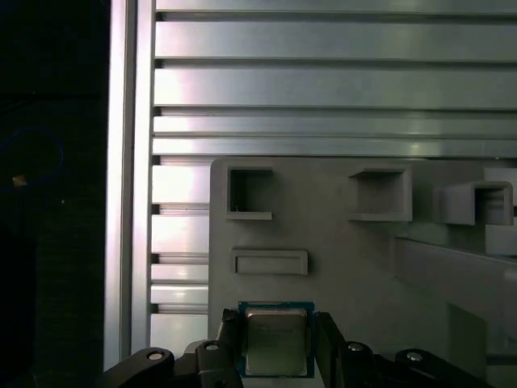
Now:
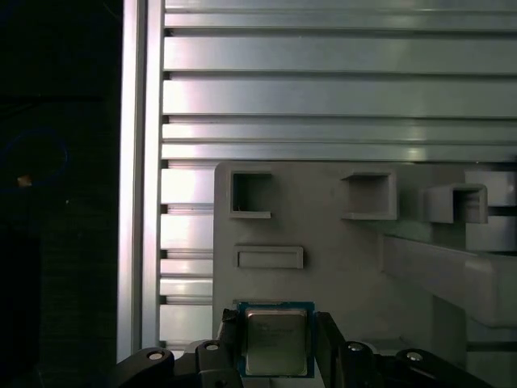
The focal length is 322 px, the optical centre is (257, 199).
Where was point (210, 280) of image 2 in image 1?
[205, 287]
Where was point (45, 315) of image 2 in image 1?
[41, 318]
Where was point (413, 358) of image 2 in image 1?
on the gripper
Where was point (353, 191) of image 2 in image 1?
[362, 189]
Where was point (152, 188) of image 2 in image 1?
[142, 187]
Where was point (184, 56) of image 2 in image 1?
[177, 42]
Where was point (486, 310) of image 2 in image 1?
out of view
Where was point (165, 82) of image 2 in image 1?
[156, 71]
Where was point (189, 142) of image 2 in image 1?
[183, 136]
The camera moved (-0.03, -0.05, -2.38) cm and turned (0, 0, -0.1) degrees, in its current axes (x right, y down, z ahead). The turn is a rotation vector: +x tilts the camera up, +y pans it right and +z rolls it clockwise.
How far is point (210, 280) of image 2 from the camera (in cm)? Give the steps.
Same point in image 1: (205, 287)
Lens distortion: small
With the camera's turn undone = (205, 287) rotated by (0, 0, 0.1) degrees = (205, 287)
Disparity in y = 287 − 280 = 7 px, too small to triangulate
Depth ≈ 28.1 cm
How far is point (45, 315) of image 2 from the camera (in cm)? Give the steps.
Same point in image 1: (41, 318)
Lens distortion: small
With the camera's turn undone = (41, 318) rotated by (0, 0, 0.1) degrees = (41, 318)
Disparity in x = 41 − 45 = -4 px, too small to triangulate
Depth ≈ 112.3 cm
